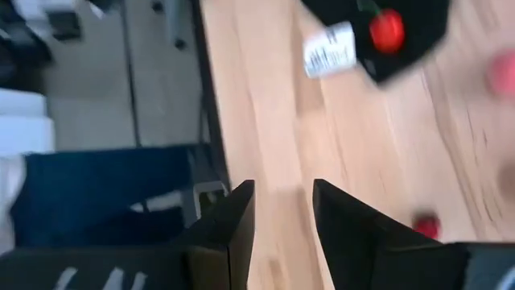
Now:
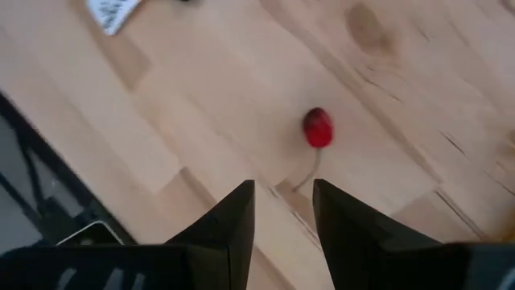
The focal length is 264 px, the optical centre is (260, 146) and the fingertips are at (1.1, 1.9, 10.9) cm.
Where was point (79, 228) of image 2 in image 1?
[208, 179]
